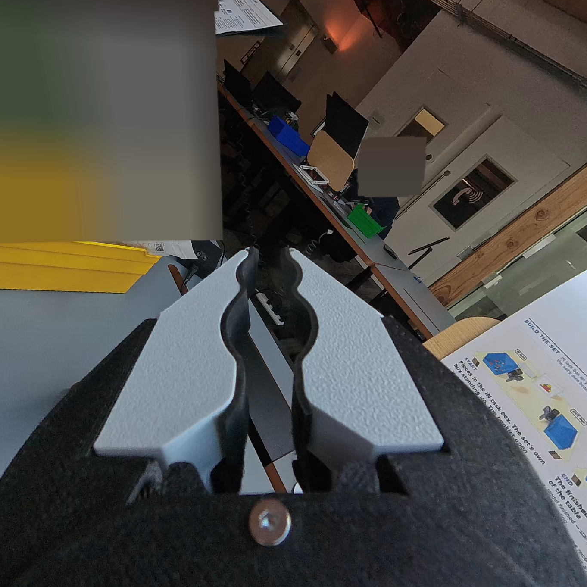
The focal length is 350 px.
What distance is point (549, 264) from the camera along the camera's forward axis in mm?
3558

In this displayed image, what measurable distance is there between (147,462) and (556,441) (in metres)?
0.438

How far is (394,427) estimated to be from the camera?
2.74 inches

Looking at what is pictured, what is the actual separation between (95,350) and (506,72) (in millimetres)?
5255

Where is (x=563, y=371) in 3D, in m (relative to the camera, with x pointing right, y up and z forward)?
(0.281, -0.080, 0.385)

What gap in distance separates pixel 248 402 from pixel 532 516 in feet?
1.666

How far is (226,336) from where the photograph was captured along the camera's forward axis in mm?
90

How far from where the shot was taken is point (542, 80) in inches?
153.28

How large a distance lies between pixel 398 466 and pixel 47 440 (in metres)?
0.064

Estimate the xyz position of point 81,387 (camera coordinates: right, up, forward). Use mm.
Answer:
(-46, -20, 74)

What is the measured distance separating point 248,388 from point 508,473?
518mm

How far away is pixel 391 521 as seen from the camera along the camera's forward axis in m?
0.052

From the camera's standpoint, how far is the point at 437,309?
2.047 meters

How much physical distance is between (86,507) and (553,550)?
71 millimetres

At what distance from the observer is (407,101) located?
4699 mm

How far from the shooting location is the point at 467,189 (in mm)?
4281

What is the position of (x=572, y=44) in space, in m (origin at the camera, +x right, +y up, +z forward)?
(2.885, 2.610, 3.692)

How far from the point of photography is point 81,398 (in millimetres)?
72
